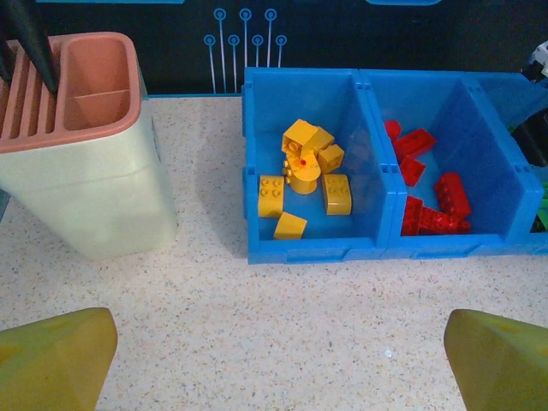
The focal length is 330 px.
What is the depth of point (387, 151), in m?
0.366
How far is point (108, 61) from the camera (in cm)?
31.0
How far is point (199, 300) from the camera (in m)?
0.378
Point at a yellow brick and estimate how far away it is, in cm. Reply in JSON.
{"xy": [337, 197], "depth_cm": 43.8}
